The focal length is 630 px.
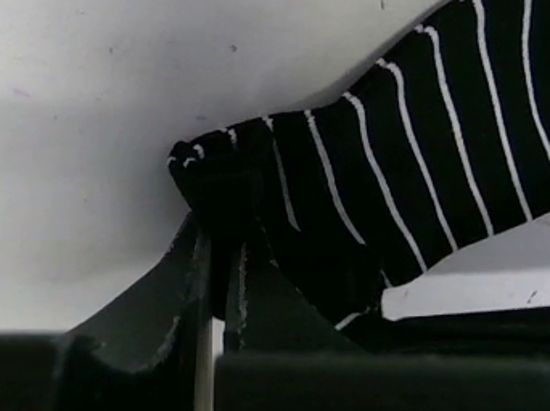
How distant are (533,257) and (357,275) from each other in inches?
3.37

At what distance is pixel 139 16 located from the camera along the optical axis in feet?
0.386

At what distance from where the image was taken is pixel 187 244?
0.398ft

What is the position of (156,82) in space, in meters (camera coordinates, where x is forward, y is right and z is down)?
(0.128, -0.024, -0.026)

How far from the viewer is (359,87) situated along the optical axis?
0.147m

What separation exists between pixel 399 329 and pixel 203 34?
9.3cm

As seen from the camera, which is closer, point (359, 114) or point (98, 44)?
point (98, 44)

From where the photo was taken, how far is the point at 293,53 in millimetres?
136

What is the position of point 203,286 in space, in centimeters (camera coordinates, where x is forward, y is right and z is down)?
(10.0, -1.1, 1.3)

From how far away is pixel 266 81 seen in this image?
138 millimetres

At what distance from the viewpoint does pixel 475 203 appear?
176 mm

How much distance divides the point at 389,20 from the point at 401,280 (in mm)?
77

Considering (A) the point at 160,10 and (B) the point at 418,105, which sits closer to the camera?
(A) the point at 160,10

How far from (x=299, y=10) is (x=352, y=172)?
46 mm

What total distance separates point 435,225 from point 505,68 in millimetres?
47

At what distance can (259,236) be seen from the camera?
129mm

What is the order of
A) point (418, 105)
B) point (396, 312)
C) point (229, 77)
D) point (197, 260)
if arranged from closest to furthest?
point (197, 260) < point (229, 77) < point (418, 105) < point (396, 312)

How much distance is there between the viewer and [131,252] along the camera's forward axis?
0.502 feet

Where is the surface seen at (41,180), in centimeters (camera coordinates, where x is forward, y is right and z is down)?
(13.2, -5.0, -0.5)

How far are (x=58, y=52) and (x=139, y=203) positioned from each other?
42 millimetres

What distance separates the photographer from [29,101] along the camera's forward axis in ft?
0.394

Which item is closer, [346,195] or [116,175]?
[116,175]

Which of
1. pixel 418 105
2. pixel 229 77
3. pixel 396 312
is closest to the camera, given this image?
pixel 229 77
